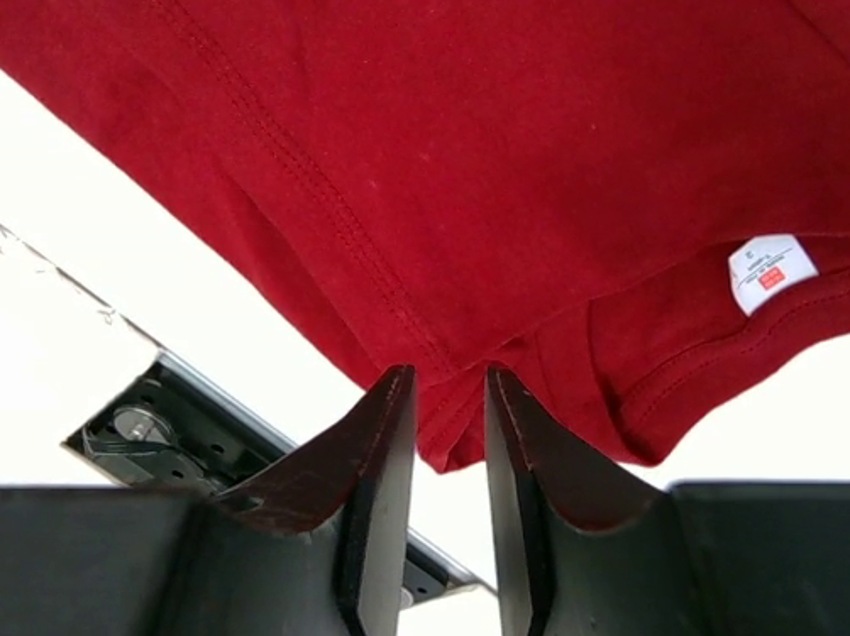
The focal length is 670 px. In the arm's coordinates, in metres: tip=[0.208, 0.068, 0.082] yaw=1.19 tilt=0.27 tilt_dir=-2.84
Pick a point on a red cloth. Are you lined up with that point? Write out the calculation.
Red cloth: at (485, 122)
Going straight down, the gripper lands at: (490, 209)
Gap right in the image ≈ -0.002 m
Gap up in the image ≈ 0.028 m
Image right, in the arm's axes = (cos(yaw), sin(yaw)) = (cos(1.19), sin(1.19)) = (0.372, 0.928)
Image up, in the arm's axes = (-sin(yaw), cos(yaw)) = (-0.928, 0.372)
Move = gap right × image right + gap up × image up = -0.002 × (0.372, 0.928) + 0.028 × (-0.928, 0.372) = (-0.027, 0.009) m
Goal = tip + move = (0.208, 0.068) + (-0.027, 0.009) = (0.181, 0.077) m
Length of the move = √((-0.027)² + 0.009²) = 0.028 m
Lined up (within 0.02 m)? 0.028 ≥ 0.02, so no
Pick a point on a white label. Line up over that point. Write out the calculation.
White label: at (771, 263)
Going straight down, the gripper lands at: (490, 209)
Gap right in the image ≈ 0.087 m
Gap up in the image ≈ -0.013 m
Image right, in the arm's axes = (cos(yaw), sin(yaw)) = (cos(1.19), sin(1.19)) = (0.372, 0.928)
Image up, in the arm's axes = (-sin(yaw), cos(yaw)) = (-0.928, 0.372)
Move = gap right × image right + gap up × image up = 0.087 × (0.372, 0.928) + (-0.013) × (-0.928, 0.372) = (0.044, 0.076) m
Goal = tip + move = (0.208, 0.068) + (0.044, 0.076) = (0.252, 0.144) m
Length of the move = √(0.044² + 0.076²) = 0.088 m
Lined up already (within 0.02 m)? 0.088 ≥ 0.02, so no
